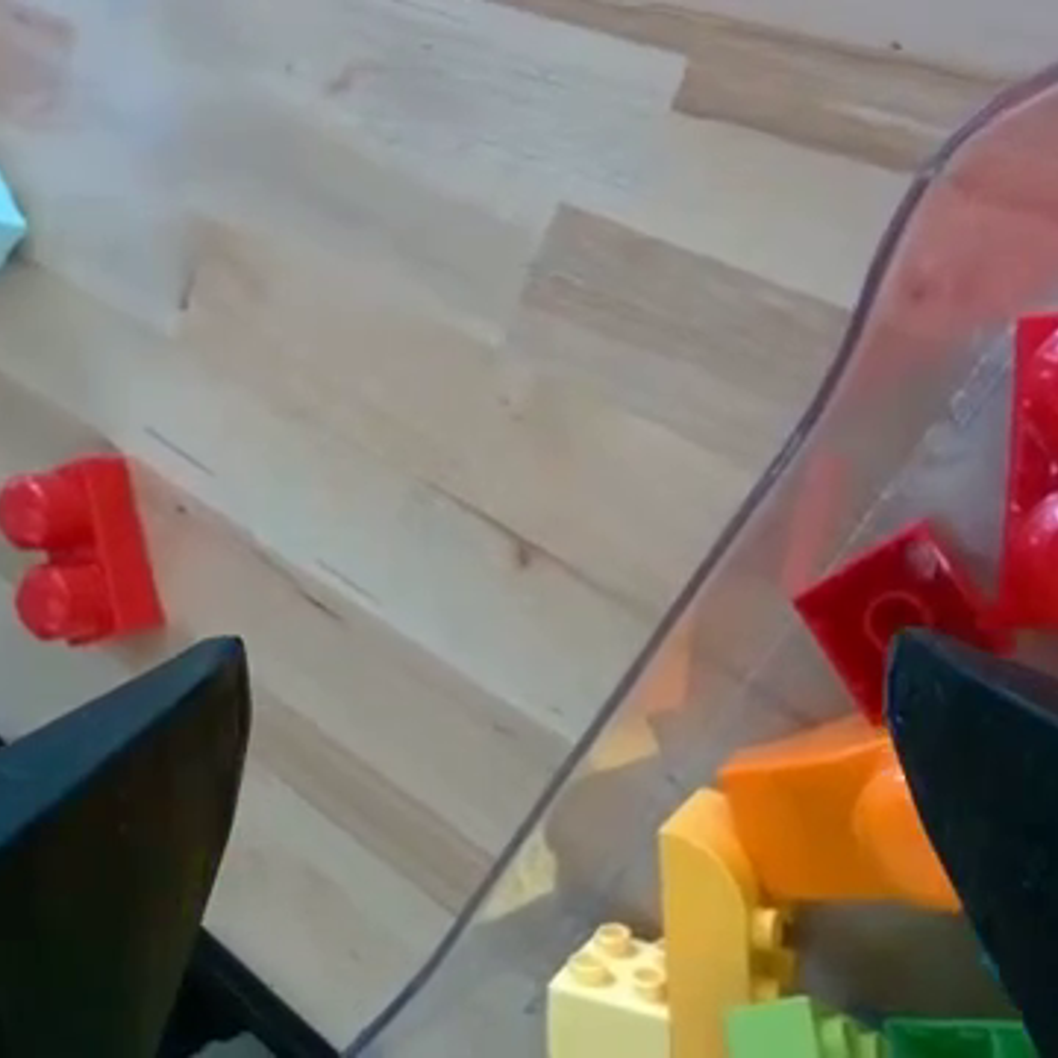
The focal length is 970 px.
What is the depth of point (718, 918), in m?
0.216
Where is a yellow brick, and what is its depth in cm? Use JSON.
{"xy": [606, 994], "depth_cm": 23.0}
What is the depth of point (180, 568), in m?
0.339
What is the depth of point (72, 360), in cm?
36.0
